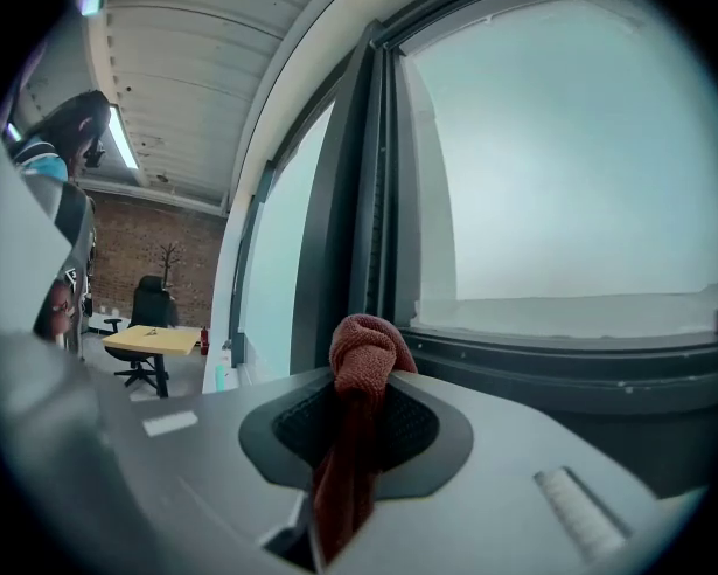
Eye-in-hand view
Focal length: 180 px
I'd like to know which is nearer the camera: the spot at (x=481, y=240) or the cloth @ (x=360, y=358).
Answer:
the cloth @ (x=360, y=358)
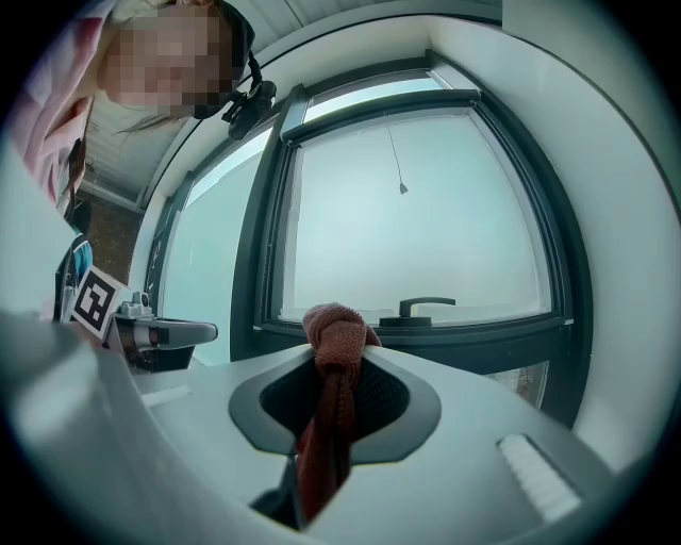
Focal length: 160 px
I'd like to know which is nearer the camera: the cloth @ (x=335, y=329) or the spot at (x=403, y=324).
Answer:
the cloth @ (x=335, y=329)
